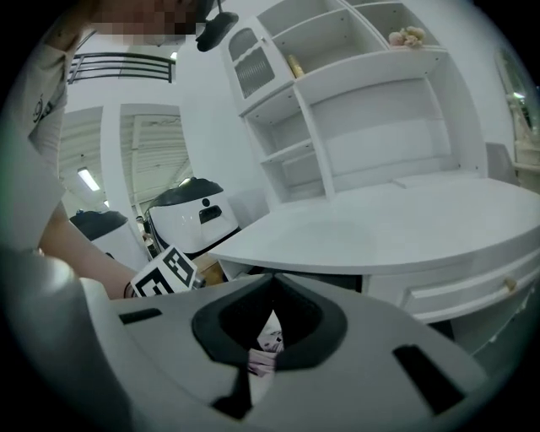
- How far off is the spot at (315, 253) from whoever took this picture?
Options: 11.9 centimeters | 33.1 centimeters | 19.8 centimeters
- 19.8 centimeters
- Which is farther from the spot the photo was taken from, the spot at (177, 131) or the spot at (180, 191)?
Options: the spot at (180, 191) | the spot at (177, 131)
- the spot at (177, 131)
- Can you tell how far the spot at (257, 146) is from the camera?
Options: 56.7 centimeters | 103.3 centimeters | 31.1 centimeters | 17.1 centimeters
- 56.7 centimeters
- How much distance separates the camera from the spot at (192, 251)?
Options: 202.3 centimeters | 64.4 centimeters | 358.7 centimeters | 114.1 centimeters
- 64.4 centimeters
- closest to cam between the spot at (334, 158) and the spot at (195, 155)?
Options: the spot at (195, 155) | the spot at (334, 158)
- the spot at (334, 158)
